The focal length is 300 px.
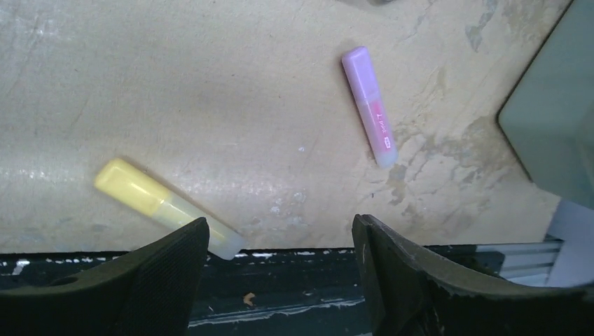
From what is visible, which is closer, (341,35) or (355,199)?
(341,35)

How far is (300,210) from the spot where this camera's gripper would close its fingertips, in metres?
0.133

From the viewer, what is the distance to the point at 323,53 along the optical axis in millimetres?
246

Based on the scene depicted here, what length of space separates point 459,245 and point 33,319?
1.504 ft

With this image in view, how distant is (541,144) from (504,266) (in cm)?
24.9

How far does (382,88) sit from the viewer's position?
0.283 m

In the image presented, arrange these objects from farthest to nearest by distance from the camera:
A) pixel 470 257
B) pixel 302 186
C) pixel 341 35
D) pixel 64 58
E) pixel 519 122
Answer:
1. pixel 470 257
2. pixel 519 122
3. pixel 302 186
4. pixel 341 35
5. pixel 64 58

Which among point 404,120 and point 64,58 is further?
point 404,120

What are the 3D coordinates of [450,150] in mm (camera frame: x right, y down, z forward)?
(174, -23, 352)

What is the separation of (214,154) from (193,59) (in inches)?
2.72

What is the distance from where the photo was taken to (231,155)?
23.6cm

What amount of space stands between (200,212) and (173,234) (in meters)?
0.113

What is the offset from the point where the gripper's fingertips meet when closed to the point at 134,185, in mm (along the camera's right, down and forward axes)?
(-101, -14, 46)

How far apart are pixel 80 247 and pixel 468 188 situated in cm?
41.4

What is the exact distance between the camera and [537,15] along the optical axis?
0.354 m

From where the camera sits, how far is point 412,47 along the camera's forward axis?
28.5 cm

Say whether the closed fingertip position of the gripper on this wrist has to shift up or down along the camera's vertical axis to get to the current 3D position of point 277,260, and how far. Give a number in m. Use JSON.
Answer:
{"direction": "down", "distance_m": 0.060}

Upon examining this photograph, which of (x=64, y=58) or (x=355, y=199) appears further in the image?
(x=355, y=199)

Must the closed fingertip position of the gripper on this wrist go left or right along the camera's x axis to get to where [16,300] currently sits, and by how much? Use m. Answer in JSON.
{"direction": "left", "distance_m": 0.039}

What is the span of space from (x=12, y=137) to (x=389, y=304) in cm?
22.2

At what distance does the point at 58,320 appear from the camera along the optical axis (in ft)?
0.189

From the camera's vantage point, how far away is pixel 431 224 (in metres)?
0.376

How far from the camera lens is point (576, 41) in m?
0.343

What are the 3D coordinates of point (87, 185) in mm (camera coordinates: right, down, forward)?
(-142, 10, 198)

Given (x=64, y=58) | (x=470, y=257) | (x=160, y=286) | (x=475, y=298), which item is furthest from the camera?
(x=470, y=257)

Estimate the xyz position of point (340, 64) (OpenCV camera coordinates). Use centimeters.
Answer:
(3.3, -9.0, 25.6)

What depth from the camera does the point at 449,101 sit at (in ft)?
1.076
